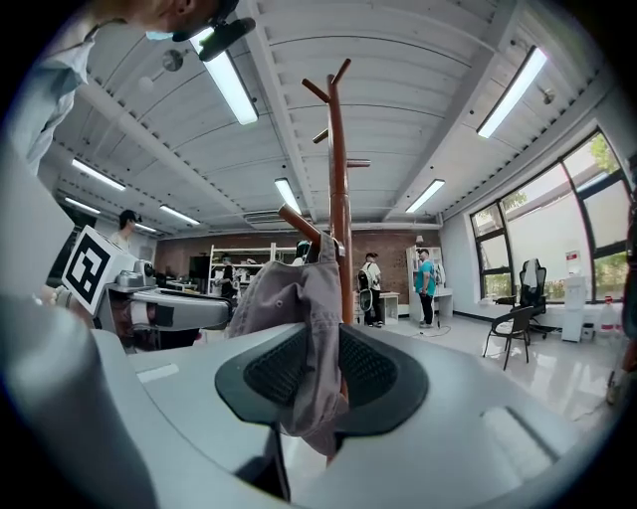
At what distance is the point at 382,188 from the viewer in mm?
2842

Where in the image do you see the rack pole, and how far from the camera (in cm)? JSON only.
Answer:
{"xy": [338, 180], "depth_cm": 23.0}

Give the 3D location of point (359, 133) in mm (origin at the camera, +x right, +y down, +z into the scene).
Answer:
(520, -1554, 1640)

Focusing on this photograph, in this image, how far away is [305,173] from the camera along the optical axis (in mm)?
2419

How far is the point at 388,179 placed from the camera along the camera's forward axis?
8.362 feet

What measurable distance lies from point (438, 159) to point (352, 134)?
1492 millimetres

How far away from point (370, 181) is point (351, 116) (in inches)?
55.03

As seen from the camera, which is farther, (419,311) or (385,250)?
(385,250)

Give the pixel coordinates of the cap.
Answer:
[290,299]

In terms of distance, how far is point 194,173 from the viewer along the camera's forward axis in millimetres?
2097

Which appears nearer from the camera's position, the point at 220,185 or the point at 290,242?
the point at 220,185

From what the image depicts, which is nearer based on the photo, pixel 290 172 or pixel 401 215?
pixel 290 172

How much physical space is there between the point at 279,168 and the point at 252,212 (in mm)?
1816

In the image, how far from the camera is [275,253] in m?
4.15

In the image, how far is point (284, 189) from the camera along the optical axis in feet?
7.58

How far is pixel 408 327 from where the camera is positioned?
2884 millimetres

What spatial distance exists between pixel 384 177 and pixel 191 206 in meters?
4.64

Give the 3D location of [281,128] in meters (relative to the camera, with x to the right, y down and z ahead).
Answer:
(-0.449, -1.421, 1.416)

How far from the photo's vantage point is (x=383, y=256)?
4048mm
